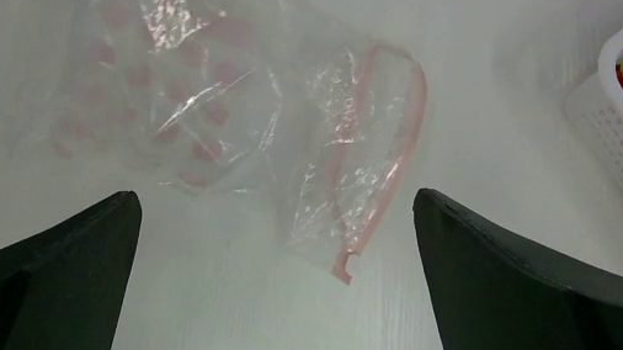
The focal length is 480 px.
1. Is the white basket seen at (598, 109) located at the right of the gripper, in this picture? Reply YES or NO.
YES
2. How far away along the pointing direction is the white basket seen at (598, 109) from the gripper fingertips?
220 mm
